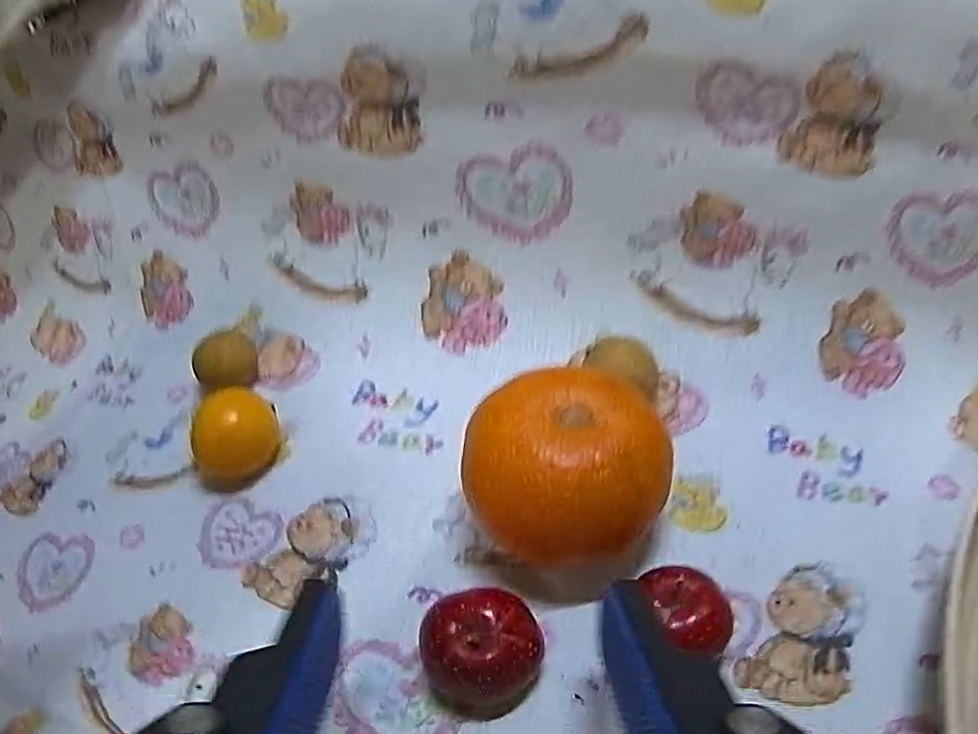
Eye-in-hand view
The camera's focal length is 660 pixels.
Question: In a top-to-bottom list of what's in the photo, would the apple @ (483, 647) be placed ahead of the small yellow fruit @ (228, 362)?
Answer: no

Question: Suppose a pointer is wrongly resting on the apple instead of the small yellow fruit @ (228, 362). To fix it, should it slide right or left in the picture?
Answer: left

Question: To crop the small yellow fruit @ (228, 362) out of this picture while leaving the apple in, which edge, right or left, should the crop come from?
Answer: left

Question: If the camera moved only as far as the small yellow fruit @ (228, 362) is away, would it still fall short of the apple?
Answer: no

